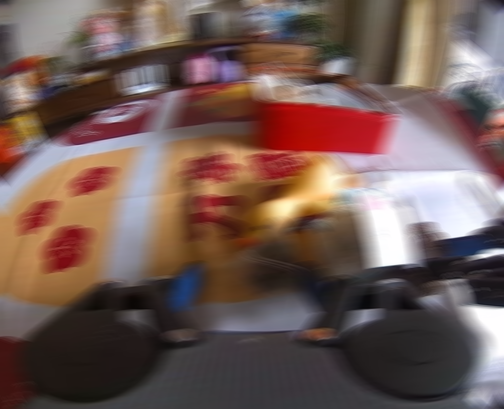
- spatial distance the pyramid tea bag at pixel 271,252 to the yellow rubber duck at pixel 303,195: 0.063 m.
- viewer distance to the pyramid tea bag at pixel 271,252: 0.145 m.
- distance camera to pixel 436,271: 0.133 m.
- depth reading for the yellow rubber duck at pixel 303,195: 0.186 m.
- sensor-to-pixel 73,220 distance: 0.195 m.
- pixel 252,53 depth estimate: 1.297 m.
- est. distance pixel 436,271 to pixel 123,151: 0.366 m.
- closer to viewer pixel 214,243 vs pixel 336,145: Pixel 214,243.
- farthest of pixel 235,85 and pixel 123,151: Pixel 235,85.
